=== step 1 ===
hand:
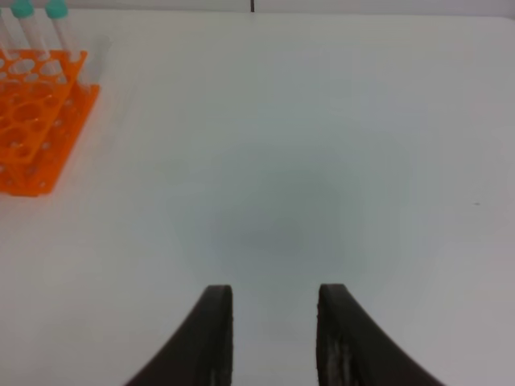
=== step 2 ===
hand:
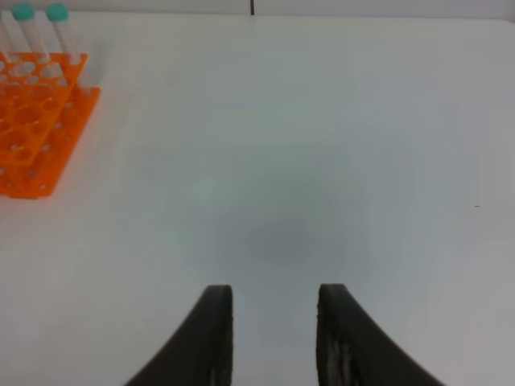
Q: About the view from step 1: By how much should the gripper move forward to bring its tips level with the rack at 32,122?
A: 12.9 inches
